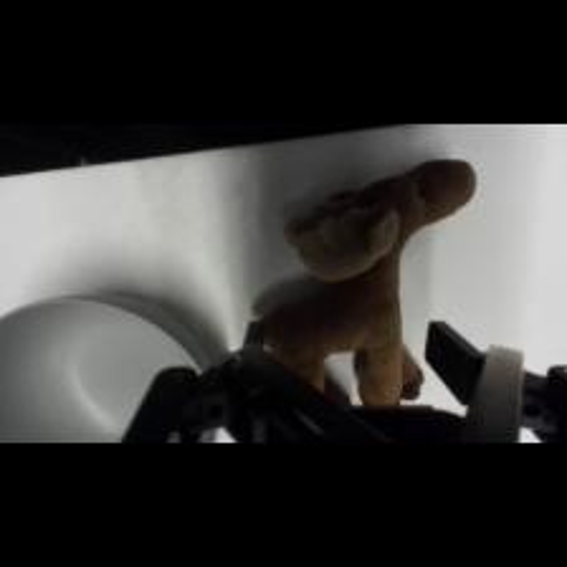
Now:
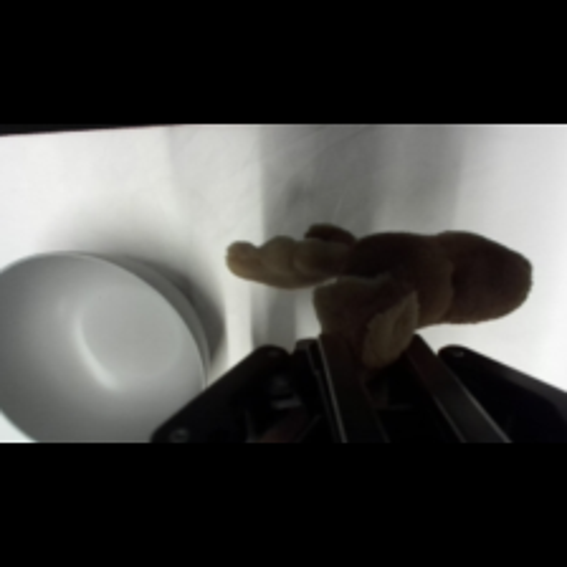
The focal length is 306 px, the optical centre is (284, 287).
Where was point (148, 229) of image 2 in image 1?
[140, 263]
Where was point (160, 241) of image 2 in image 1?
[155, 275]
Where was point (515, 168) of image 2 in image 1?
[498, 172]
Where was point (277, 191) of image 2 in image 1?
[271, 213]
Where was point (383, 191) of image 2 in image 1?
hidden
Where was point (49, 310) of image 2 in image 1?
[41, 359]
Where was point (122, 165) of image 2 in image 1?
[108, 201]
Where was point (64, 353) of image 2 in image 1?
[60, 401]
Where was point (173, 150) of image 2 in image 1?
[161, 182]
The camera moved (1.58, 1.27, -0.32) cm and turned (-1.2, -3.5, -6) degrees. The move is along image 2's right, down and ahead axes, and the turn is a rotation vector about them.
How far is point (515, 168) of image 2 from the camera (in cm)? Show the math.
Same point in image 1: (498, 172)
Lens distortion: small
With the camera's turn undone = (498, 172) rotated by (1.2, 3.5, 6) degrees = (541, 184)
Disparity in x = 541 - 515 = 26 px
Pixels from centre = 541 - 284 = 257 px
Depth = (focal length * move right - pixels from centre * move ahead) / disparity = (306 * 1.58 - 257 * (-0.32)) / 26 = (483.48 - (-82.24)) / 26 = 565.72 / 26 = 21.8 cm
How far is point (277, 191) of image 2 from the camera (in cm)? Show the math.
Same point in image 1: (271, 213)
Lens distortion: small
With the camera's turn undone = (271, 213) rotated by (1.2, 3.5, 6) degrees = (298, 206)
Disparity in x = 298 - 277 = 21 px
Pixels from centre = 298 - 284 = 14 px
Depth = (focal length * move right - pixels from centre * move ahead) / disparity = (306 * 1.58 - 14 * (-0.32)) / 21 = (483.48 - (-4.48)) / 21 = 487.96 / 21 = 23.2 cm
